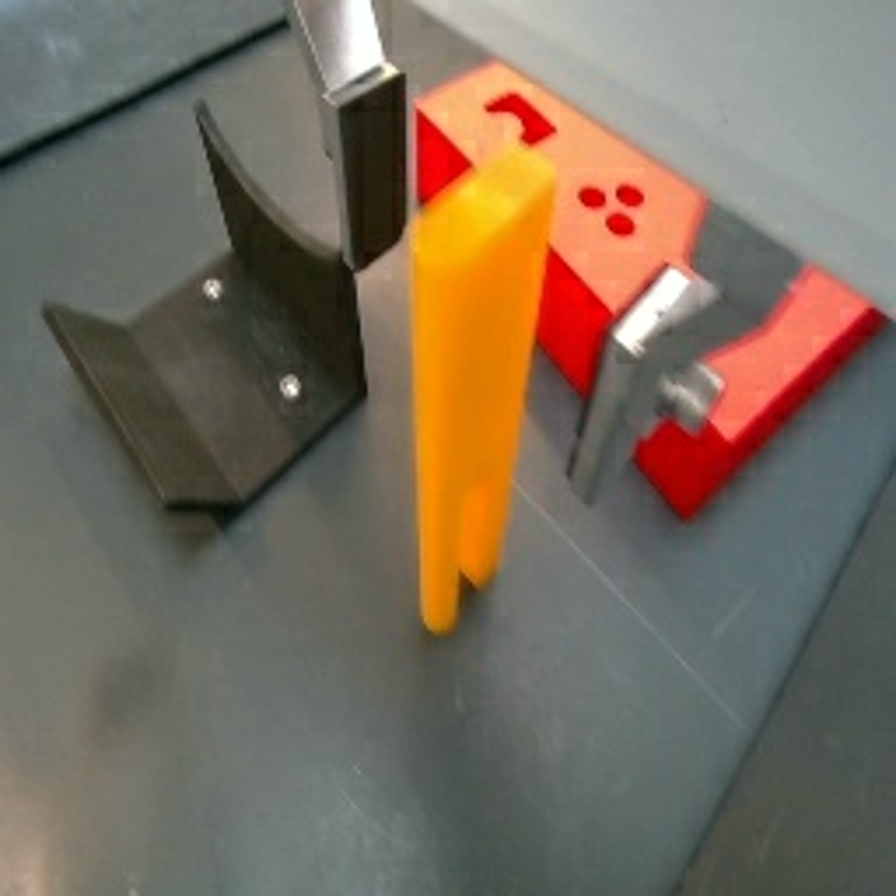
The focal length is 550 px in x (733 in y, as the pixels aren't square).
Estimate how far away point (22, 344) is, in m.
0.30
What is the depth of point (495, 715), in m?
0.22
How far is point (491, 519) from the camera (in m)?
0.21
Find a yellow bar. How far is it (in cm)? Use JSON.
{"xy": [481, 250], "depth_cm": 11.6}
